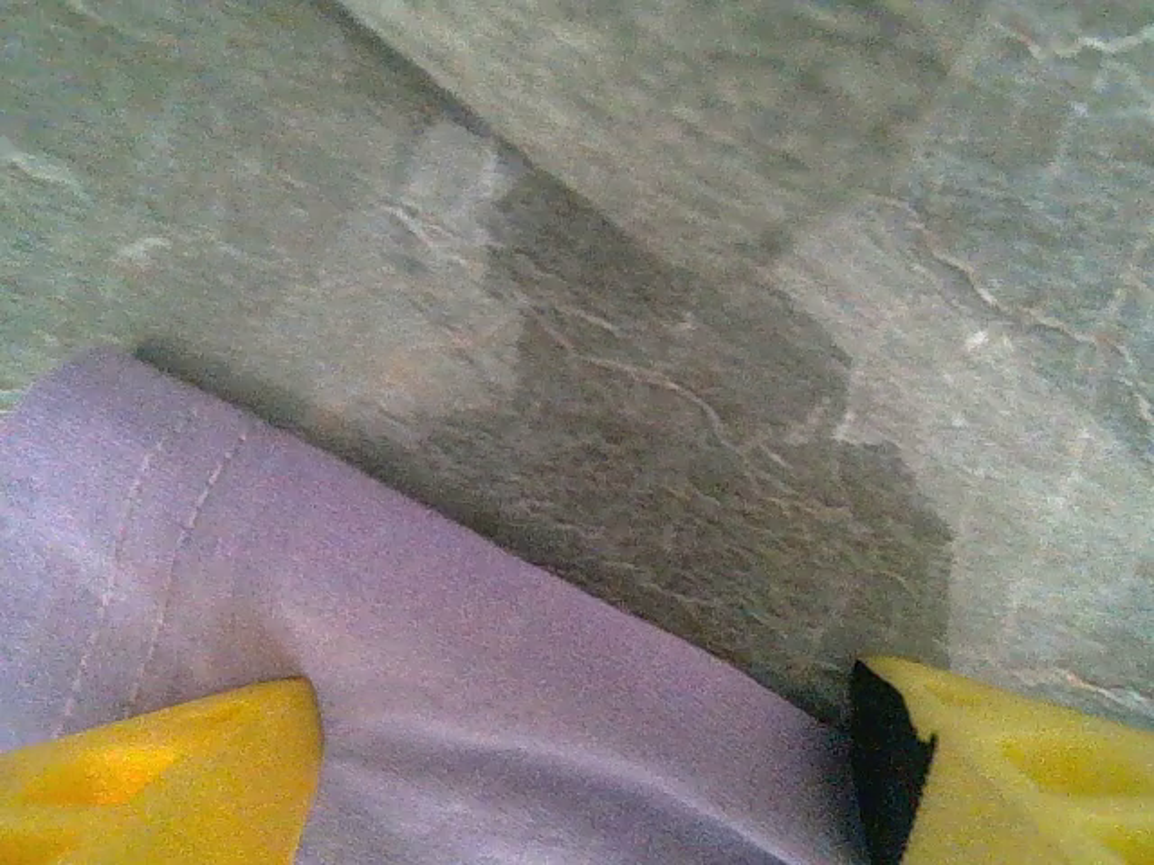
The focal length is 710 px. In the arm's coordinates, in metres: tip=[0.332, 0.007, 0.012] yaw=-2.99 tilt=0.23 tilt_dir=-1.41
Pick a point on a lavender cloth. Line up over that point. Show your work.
Lavender cloth: pixel (190, 554)
Where the gripper would land: (577, 696)
Offset right in the picture ≈ -0.047 m
Offset up in the picture ≈ 0.021 m
Picture right, in the arm's axes = (cos(yaw), sin(yaw)) = (cos(-2.99), sin(-2.99)) = (-0.989, -0.151)
Picture up, in the arm's axes = (-sin(yaw), cos(yaw)) = (0.151, -0.989)
Move = offset right * picture right + offset up * picture up = -0.047 * (-0.989, -0.151) + 0.021 * (0.151, -0.989) = (0.050, -0.014) m
Goal = tip + move = (0.332, 0.007) + (0.050, -0.014) = (0.382, -0.007) m
Distance to move = sqrt(0.050^2 + (-0.014)^2) = 0.052 m
Lined up before the move (within 0.02 m)? 0.052 >= 0.02, so no
